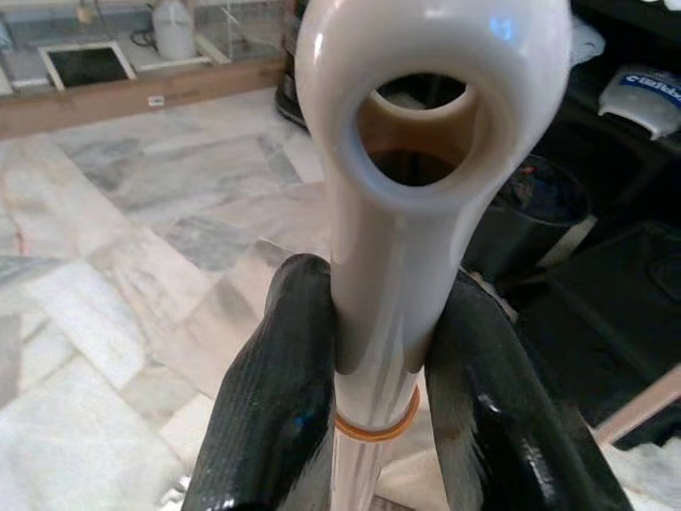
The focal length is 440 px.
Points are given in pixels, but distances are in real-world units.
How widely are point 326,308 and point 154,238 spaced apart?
1100 millimetres

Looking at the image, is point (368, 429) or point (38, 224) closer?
point (368, 429)

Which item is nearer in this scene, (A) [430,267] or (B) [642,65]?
(A) [430,267]

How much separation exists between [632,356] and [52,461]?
1.042m

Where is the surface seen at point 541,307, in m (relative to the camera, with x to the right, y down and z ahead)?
(0.420, 0.114, 0.933)

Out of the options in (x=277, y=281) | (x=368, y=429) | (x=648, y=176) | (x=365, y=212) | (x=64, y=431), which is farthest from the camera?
(x=648, y=176)

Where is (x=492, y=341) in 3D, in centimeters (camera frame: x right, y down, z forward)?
(2.3, 1.3, 6.7)

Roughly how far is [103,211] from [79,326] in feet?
1.117

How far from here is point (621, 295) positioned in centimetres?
89.2

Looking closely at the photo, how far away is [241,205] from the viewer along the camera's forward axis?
3.908 feet

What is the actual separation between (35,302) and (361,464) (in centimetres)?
102.2

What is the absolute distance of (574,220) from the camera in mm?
961

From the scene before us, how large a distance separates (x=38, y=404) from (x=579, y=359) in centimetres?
104.2

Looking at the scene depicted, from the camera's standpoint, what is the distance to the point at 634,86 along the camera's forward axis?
951 millimetres

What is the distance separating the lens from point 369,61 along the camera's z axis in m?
0.061

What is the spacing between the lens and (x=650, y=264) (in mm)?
998

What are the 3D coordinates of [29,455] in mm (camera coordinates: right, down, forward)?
(-533, 339, 731)

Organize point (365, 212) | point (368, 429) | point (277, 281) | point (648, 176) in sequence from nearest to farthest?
point (365, 212)
point (277, 281)
point (368, 429)
point (648, 176)

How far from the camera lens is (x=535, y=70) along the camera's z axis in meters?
0.061

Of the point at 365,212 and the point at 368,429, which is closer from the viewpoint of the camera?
the point at 365,212

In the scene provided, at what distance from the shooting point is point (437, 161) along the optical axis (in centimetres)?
6.4

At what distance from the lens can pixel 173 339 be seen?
90.3 cm

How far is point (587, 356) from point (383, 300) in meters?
0.953
